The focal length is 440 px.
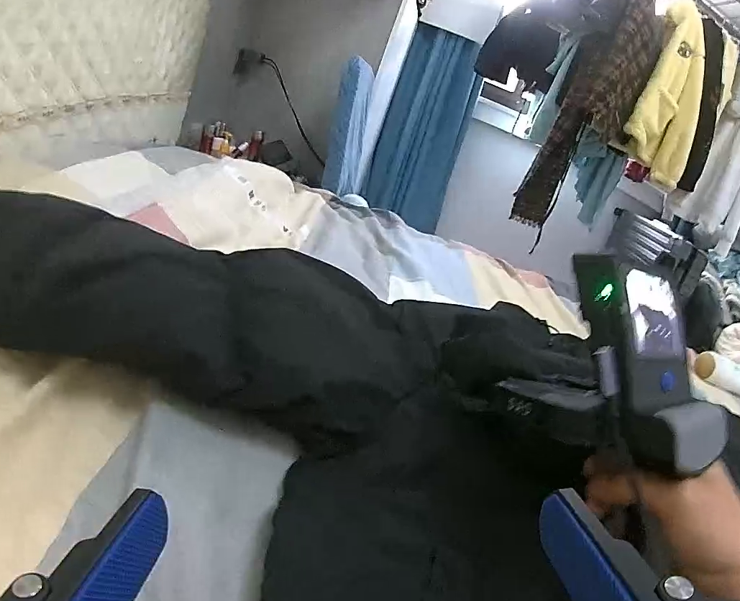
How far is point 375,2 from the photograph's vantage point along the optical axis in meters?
1.195

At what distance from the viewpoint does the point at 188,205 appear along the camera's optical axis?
1.751 ft

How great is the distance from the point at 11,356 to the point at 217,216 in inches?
14.55

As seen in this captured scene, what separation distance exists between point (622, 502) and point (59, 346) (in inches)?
13.79

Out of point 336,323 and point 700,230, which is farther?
point 700,230

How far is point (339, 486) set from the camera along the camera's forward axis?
255mm

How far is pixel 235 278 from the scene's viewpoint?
0.343 metres

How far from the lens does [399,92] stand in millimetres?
1982

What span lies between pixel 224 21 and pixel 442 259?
3.042 ft

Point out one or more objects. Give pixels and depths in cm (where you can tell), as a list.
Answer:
- large black puffer jacket (372, 581): 19.0 cm
- white bottle (732, 377)
- blue curtain (423, 129): 204.4 cm

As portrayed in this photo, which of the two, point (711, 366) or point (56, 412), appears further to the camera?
point (711, 366)

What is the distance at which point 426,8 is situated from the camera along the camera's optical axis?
1756 mm

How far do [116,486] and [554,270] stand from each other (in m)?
2.529

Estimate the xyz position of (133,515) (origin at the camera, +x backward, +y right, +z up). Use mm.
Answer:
(-84, -56, -49)

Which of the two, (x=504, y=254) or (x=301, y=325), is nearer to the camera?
(x=301, y=325)

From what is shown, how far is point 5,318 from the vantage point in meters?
0.227

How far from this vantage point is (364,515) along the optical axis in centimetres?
23.3

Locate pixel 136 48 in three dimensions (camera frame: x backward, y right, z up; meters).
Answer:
(-0.683, -0.447, 0.521)
